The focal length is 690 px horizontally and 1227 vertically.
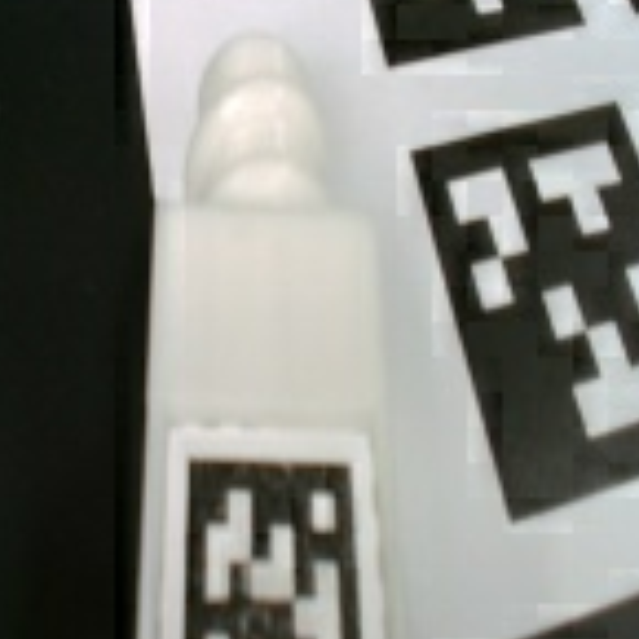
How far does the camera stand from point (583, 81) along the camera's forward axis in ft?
0.517

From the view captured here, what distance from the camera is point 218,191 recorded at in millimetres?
103

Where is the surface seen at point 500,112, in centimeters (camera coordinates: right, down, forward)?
(3.8, -2.4, 15.1)

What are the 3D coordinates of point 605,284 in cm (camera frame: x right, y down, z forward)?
(5.4, -0.4, 13.8)

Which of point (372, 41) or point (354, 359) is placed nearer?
point (354, 359)

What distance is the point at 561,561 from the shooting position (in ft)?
0.383

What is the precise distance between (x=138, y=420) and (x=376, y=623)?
0.053 metres

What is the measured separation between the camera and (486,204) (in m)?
0.141

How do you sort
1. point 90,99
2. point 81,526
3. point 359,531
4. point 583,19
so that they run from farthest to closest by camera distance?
point 583,19, point 90,99, point 81,526, point 359,531

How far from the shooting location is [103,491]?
110 mm

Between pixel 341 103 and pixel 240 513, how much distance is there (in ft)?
0.256

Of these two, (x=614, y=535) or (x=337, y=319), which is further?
(x=614, y=535)

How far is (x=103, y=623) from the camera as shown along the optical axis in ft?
0.335

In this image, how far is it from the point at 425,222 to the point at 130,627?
0.071m

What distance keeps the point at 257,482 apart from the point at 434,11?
98 millimetres

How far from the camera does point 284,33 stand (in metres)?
0.151

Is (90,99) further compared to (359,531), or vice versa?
(90,99)

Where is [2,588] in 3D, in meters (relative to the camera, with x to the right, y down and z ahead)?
(-0.048, 0.023, 0.102)

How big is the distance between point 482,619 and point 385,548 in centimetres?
3.8

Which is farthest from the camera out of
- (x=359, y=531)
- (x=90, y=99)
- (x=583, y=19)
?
(x=583, y=19)

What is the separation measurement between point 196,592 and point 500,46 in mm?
111

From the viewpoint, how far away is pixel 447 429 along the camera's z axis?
0.122 meters

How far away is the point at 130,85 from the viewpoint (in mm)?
140
